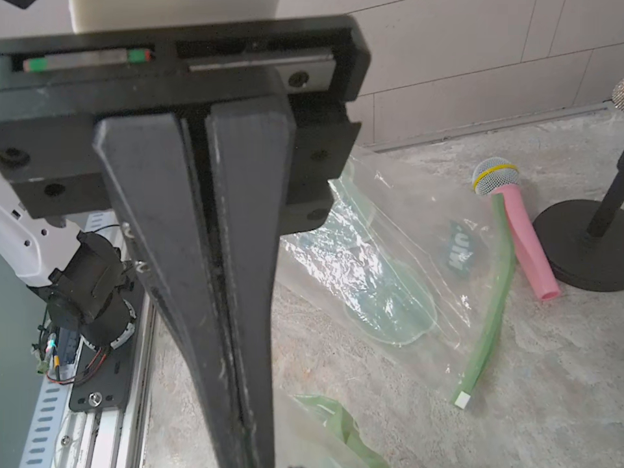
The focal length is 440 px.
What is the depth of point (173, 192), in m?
0.104
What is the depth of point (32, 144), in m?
0.105
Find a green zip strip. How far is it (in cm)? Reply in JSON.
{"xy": [504, 253], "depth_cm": 51.5}
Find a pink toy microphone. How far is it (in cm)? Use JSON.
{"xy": [496, 177], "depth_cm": 53.3}
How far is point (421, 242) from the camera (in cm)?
55.6
